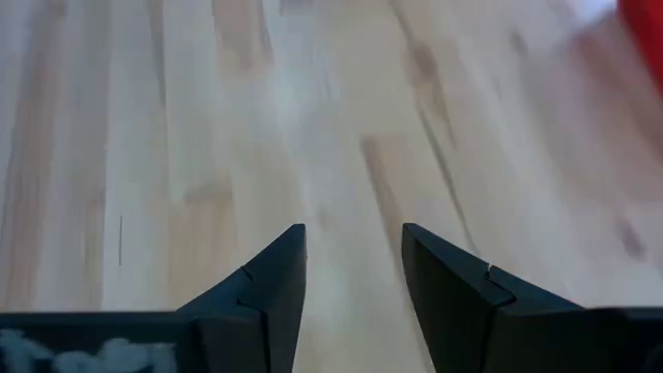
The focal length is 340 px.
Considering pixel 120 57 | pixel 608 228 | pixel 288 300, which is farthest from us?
pixel 120 57

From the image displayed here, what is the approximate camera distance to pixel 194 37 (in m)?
0.273

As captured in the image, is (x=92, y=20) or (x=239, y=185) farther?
(x=92, y=20)

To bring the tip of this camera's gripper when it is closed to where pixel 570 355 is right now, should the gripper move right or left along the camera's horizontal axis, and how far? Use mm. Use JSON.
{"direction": "right", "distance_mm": 23}

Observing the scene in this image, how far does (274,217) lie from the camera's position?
209mm

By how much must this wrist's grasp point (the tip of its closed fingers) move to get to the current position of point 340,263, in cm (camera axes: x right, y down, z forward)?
(-0.4, 2.6, 8.5)

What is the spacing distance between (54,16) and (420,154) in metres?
0.348

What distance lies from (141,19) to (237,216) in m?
0.208

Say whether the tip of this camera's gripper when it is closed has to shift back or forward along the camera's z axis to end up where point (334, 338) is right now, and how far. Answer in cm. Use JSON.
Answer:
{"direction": "forward", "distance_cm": 7.1}

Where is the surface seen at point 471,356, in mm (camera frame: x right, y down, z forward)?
(30, 36, 71)

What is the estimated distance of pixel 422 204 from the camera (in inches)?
7.90

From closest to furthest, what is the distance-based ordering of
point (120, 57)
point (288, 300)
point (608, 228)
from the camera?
point (288, 300) < point (608, 228) < point (120, 57)

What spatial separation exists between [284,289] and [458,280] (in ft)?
0.127

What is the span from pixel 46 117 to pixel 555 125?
367 millimetres

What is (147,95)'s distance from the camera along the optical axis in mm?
256

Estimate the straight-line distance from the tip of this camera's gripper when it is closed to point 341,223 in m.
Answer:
0.093

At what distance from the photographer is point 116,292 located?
0.665ft

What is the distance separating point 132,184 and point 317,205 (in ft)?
0.427

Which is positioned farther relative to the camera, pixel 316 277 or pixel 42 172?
pixel 42 172

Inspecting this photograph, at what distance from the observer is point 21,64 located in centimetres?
28.5

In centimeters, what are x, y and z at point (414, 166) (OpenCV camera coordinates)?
(5.4, -1.2, 21.0)

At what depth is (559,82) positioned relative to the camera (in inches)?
8.63

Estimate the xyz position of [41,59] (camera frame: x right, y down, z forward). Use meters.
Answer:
(-0.245, -0.107, 0.285)

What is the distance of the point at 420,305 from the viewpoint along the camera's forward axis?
0.100 meters

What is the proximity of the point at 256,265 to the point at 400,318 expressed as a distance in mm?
129

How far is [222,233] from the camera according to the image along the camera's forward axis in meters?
0.209
